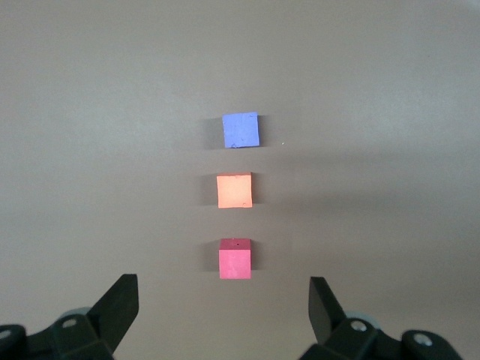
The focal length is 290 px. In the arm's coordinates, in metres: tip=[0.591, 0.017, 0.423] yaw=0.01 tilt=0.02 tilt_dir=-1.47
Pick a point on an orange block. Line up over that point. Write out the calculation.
Orange block: pixel (234, 190)
Going straight down, the gripper lands at: (236, 194)
Error right in the picture: about -0.004 m
Error up in the picture: about 0.007 m
Picture right, in the arm's axes = (cos(yaw), sin(yaw)) = (cos(0.01), sin(0.01)) = (1.000, 0.010)
Picture up, in the arm's axes = (-sin(yaw), cos(yaw)) = (-0.010, 1.000)
Move = error right * picture right + error up * picture up = -0.004 * (1.000, 0.010) + 0.007 * (-0.010, 1.000) = (-0.004, 0.007) m
New position = tip + move = (0.591, 0.017) + (-0.004, 0.007) = (0.587, 0.024) m
Length of the move = sqrt((-0.004)^2 + 0.007^2) = 0.008 m
Lined up to begin with (within 0.02 m)? 0.008 < 0.02, so yes
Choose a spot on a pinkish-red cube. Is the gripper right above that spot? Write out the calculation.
Pinkish-red cube: pixel (235, 259)
Going straight down, the gripper lands at: (236, 194)
Error right in the picture: about -0.006 m
Error up in the picture: about -0.128 m
Picture right, in the arm's axes = (cos(yaw), sin(yaw)) = (cos(0.01), sin(0.01)) = (1.000, 0.010)
Picture up, in the arm's axes = (-sin(yaw), cos(yaw)) = (-0.010, 1.000)
Move = error right * picture right + error up * picture up = -0.006 * (1.000, 0.010) + (-0.128) * (-0.010, 1.000) = (-0.005, -0.128) m
New position = tip + move = (0.591, 0.017) + (-0.005, -0.128) = (0.586, -0.111) m
Length of the move = sqrt((-0.005)^2 + (-0.128)^2) = 0.128 m
Lined up (within 0.02 m)? 0.128 >= 0.02, so no
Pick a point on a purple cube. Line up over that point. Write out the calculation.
Purple cube: pixel (241, 130)
Going straight down, the gripper lands at: (236, 194)
Error right in the picture: about 0.011 m
Error up in the picture: about 0.114 m
Picture right, in the arm's axes = (cos(yaw), sin(yaw)) = (cos(0.01), sin(0.01)) = (1.000, 0.010)
Picture up, in the arm's axes = (-sin(yaw), cos(yaw)) = (-0.010, 1.000)
Move = error right * picture right + error up * picture up = 0.011 * (1.000, 0.010) + 0.114 * (-0.010, 1.000) = (0.010, 0.114) m
New position = tip + move = (0.591, 0.017) + (0.010, 0.114) = (0.601, 0.131) m
Length of the move = sqrt(0.010^2 + 0.114^2) = 0.114 m
Lined up to begin with (within 0.02 m)? 0.114 >= 0.02, so no
